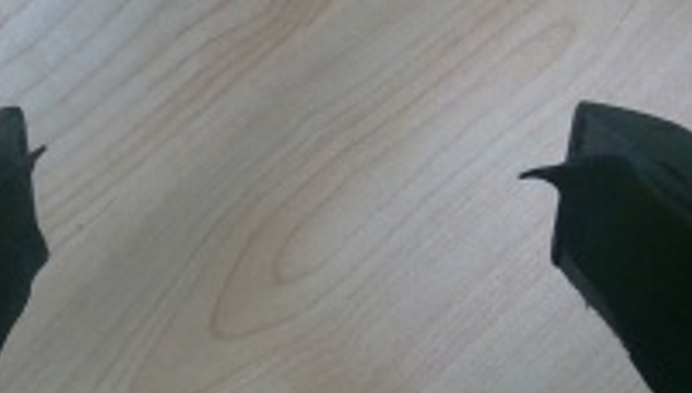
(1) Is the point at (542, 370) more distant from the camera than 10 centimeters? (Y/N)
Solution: Y
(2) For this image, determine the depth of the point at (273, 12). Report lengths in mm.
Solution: approx. 199 millimeters
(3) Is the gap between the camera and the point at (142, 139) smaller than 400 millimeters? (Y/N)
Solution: Y
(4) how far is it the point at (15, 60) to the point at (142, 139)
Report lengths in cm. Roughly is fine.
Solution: approx. 4 centimeters
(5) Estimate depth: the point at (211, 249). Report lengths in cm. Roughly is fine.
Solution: approx. 20 centimeters
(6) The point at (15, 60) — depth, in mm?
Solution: approx. 190 millimeters
